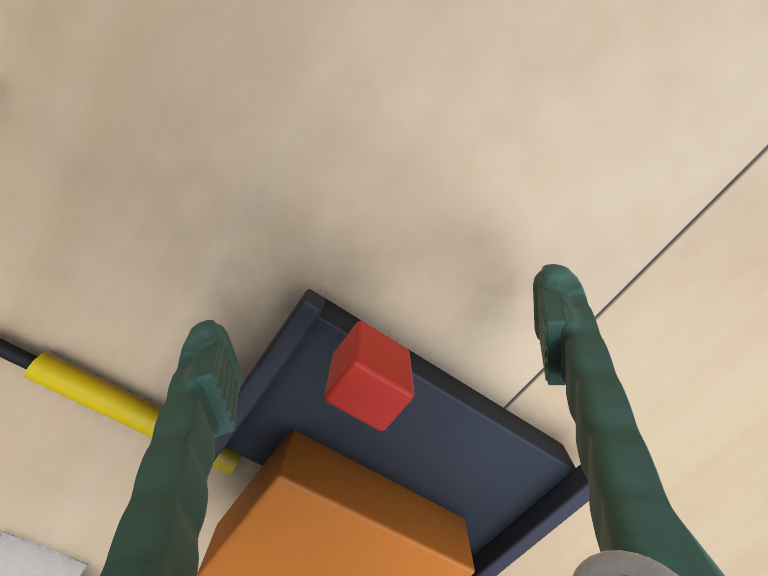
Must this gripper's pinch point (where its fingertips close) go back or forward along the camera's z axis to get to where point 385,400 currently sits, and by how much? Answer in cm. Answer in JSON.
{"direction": "back", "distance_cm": 3.7}

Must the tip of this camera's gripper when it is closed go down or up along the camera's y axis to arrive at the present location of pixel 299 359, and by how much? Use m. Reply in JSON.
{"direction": "down", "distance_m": 0.019}

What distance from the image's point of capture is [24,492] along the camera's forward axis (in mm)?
271

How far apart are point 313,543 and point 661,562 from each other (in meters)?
0.186

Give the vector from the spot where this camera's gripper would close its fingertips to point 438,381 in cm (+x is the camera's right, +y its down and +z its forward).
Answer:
(3.0, 3.3, 4.2)

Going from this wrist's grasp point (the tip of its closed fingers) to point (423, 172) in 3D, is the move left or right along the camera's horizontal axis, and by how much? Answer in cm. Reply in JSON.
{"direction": "right", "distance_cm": 1.9}

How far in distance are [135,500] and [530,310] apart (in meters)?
0.187

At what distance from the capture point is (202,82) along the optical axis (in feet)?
0.583

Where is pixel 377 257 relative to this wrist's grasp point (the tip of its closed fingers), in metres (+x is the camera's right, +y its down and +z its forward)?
(-0.002, -0.031, 0.033)

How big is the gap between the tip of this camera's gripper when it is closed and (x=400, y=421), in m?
0.072

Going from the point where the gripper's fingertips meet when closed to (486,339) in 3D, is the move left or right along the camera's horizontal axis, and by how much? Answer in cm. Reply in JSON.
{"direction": "right", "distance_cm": 5.7}

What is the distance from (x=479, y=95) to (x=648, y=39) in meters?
0.071

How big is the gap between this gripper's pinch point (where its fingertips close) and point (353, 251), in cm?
4.9

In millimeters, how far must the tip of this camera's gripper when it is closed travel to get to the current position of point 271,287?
71

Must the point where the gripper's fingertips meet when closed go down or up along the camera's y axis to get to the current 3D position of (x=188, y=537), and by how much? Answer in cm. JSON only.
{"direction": "down", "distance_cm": 4.2}

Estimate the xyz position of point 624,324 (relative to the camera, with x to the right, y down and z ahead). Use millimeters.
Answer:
(130, 20, 224)

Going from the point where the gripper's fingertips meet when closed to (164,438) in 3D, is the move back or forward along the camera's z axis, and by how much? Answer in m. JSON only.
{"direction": "back", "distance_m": 0.061}

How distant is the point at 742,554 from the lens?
0.297 metres

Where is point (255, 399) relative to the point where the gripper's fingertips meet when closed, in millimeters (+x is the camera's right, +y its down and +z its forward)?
(-60, 37, 22)

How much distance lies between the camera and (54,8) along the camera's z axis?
167 millimetres
